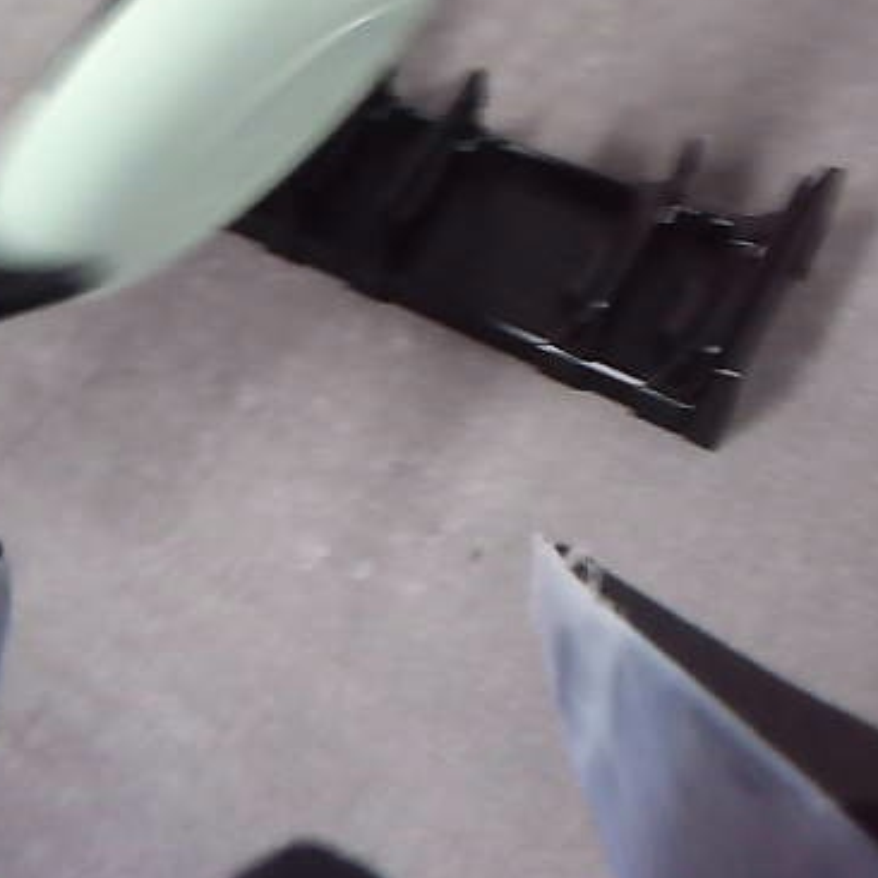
The lateral offset of the green plate located at 214,56 from the gripper fingertips is 0.024 metres left.
Only counting the approach direction, the green plate located at 214,56 is forward of the fingertip plane by 0.238 metres.
